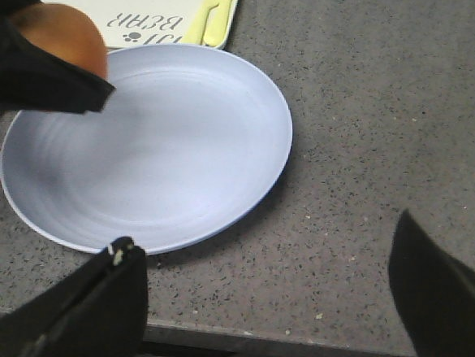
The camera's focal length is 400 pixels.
Q: To place a caption next to the orange seen at <71, 39> inside the gap between the orange seen at <71, 39> and the gripper, should it sit to the left or right of the orange seen at <71, 39>?
A: right
Q: If the camera swivels sideways, in which direction, right or left, does the orange seen at <71, 39> get centred before it is lost?
A: left
